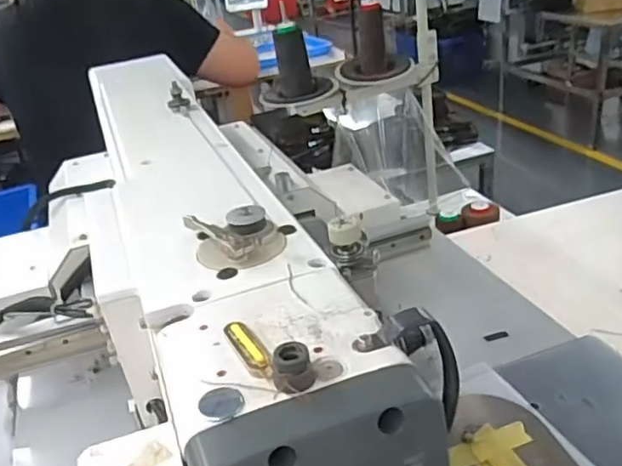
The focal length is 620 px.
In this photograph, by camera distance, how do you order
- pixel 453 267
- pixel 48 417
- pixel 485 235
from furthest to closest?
pixel 485 235 → pixel 453 267 → pixel 48 417

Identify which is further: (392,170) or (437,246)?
(392,170)

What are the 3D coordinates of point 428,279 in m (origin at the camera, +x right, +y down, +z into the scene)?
(0.147, 0.059, 0.783)

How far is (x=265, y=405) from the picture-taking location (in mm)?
261

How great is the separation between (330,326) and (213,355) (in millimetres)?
59

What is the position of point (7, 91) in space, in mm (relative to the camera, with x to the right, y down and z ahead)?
(-691, -321, 1417)

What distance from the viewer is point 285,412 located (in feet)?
0.84

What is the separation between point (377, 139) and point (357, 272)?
0.74m

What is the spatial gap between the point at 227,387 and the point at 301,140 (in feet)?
4.78

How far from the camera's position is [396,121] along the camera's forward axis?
1104mm

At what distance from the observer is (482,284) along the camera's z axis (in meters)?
0.77

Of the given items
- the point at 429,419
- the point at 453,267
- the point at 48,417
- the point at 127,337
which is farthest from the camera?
the point at 453,267

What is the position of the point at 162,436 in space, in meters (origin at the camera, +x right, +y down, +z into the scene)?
(-0.065, 0.090, 0.267)

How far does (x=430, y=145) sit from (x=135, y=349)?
869mm

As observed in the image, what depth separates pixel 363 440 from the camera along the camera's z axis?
25.5 centimetres

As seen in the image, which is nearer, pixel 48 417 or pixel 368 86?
pixel 48 417

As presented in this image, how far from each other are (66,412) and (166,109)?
0.34 m

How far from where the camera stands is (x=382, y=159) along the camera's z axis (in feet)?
3.67

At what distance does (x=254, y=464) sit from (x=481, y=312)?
1.732 feet

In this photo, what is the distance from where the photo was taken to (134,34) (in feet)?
4.82

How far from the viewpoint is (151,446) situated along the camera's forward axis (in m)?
0.26

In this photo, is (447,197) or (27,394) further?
(447,197)

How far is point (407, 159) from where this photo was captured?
112.7cm
